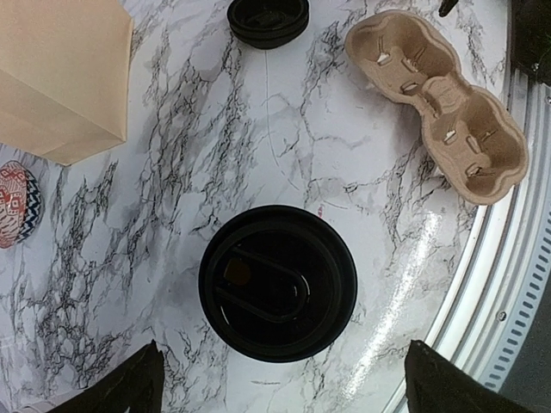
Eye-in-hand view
Please work out how wide the black lid located at (278, 284) is.
Options: 83 millimeters | 55 millimeters
83 millimeters
Work out how far the black lid located at (278, 284) is from the camera's viewpoint.
Options: 144 millimeters | 101 millimeters
144 millimeters
